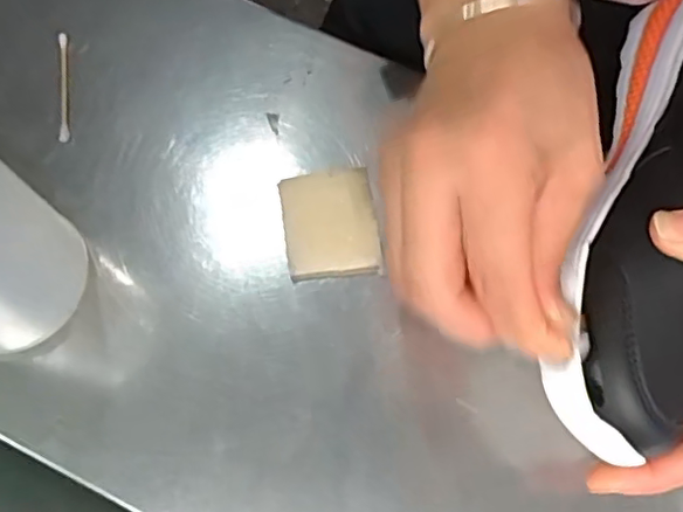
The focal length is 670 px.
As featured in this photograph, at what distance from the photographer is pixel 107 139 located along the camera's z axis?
363mm

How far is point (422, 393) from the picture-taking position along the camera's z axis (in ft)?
1.04

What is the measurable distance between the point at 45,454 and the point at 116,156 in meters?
0.15

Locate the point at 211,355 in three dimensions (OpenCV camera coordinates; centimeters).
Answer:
(-6.4, 4.9, 32.9)

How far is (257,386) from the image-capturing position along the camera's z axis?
1.056 ft

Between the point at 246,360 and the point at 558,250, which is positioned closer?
the point at 558,250

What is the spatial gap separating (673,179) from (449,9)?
10.8 centimetres

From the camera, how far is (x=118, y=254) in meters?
0.35

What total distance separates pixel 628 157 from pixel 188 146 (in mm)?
222

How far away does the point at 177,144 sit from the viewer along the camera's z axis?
0.37m

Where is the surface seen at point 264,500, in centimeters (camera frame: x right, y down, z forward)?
(-3.4, 11.0, 30.2)

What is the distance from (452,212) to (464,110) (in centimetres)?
3.3

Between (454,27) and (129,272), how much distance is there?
0.20 metres

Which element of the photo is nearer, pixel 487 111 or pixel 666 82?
pixel 487 111

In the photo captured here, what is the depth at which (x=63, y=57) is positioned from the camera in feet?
1.25

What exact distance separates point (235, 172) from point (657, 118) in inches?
8.19

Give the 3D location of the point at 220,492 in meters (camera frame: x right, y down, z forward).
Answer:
(-0.055, 0.107, 0.303)

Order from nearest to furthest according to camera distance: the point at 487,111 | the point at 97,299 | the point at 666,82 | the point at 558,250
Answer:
1. the point at 487,111
2. the point at 558,250
3. the point at 666,82
4. the point at 97,299

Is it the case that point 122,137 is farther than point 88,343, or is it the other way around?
point 122,137

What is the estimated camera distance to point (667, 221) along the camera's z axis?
0.24 meters

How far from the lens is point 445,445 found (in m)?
0.31

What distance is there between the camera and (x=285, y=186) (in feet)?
1.14

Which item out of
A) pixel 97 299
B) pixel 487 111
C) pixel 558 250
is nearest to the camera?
pixel 487 111
